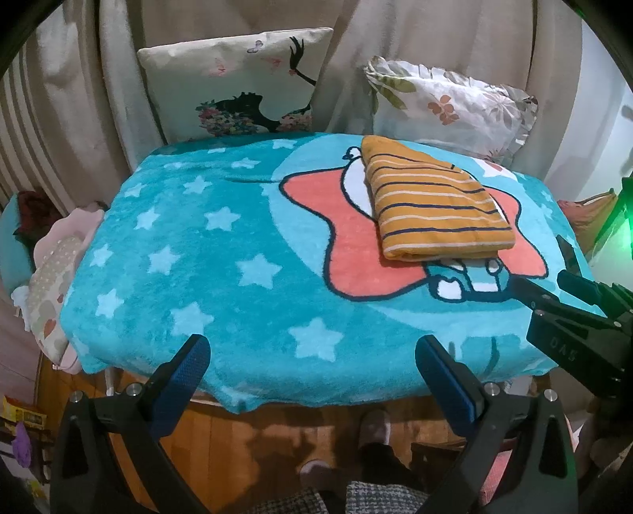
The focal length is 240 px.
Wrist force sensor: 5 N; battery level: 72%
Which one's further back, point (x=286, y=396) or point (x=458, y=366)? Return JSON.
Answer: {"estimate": "point (x=286, y=396)"}
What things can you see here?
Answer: I can see a bed with a cover on it, pillows, a folded striped cloth item, curtains, a wooden-looking floor, someone's feet and black gripper parts.
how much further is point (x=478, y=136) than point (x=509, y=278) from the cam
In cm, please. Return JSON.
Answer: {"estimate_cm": 14.2}
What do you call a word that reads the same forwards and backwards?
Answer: A palindrome
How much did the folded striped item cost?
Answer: I can't tell its price from a photo.
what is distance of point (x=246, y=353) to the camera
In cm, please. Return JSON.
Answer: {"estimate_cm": 23.7}
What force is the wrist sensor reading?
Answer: 5 N
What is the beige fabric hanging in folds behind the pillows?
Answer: It looks like a curtain.
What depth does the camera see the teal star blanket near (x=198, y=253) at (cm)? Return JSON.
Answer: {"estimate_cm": 30.7}
